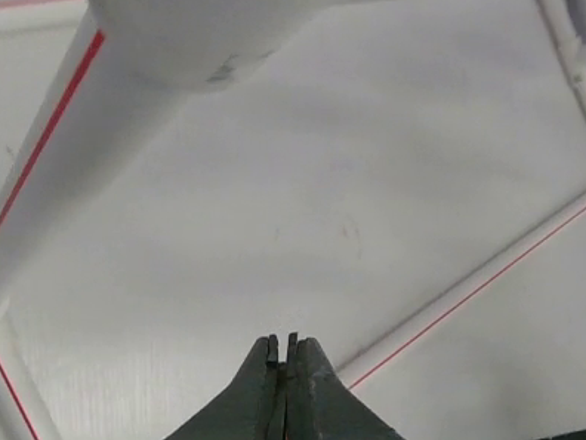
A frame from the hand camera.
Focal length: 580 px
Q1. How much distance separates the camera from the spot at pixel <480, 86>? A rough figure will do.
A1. 75 cm

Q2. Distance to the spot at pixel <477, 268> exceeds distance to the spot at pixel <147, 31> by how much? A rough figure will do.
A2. 56 cm

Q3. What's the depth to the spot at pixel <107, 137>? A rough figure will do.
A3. 13 cm

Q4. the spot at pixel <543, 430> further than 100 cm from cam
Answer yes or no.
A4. No

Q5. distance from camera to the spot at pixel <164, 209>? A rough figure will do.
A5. 47 cm

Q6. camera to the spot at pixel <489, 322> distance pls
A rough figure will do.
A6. 64 cm

